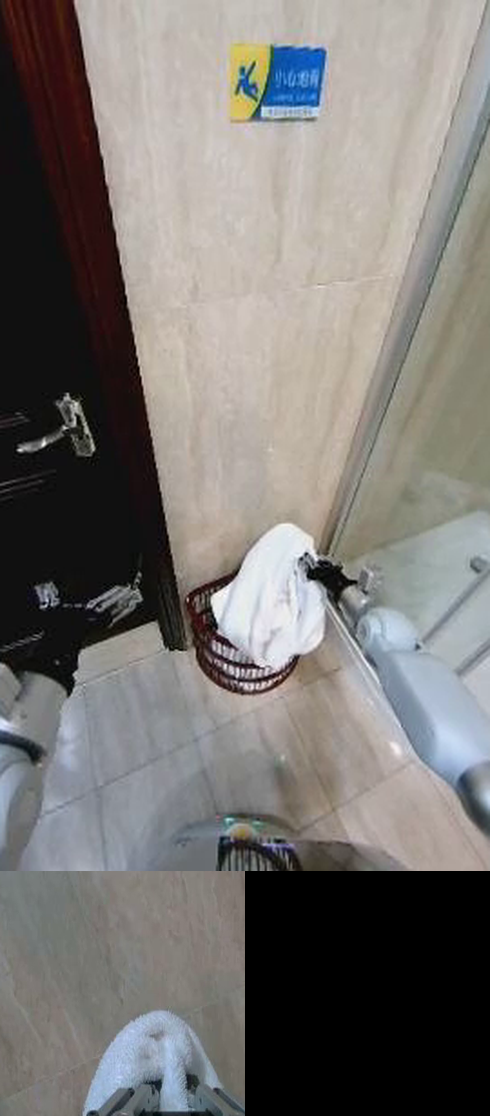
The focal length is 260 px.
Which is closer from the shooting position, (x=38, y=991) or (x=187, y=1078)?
(x=187, y=1078)

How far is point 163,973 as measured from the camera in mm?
349

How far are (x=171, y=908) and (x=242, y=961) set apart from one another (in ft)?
0.37

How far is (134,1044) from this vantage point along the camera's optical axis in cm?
17.3

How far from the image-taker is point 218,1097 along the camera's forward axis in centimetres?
14.2

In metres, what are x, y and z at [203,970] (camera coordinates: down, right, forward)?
(-0.023, 0.111, 0.344)

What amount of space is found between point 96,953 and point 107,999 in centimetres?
5.1

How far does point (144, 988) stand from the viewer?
357 mm

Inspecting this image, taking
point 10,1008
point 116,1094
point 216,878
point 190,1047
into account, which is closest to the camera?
point 116,1094

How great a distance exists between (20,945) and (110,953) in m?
0.12

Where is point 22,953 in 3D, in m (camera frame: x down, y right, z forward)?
(-0.039, -0.128, 0.356)

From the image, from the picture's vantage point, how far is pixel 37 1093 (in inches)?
16.45

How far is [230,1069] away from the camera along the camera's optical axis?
38.5 cm

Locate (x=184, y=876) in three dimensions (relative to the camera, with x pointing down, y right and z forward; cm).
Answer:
(-10.9, 7.6, 31.2)

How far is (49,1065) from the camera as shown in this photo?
0.40 m

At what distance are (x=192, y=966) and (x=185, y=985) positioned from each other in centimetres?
2.4

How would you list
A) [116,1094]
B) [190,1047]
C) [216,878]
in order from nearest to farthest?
1. [116,1094]
2. [190,1047]
3. [216,878]

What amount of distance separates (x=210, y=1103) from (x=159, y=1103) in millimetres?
34

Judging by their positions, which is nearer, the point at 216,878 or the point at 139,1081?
the point at 139,1081

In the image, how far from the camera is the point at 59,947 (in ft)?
1.15

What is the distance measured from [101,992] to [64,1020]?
0.204ft

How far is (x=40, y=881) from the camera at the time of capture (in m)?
0.33
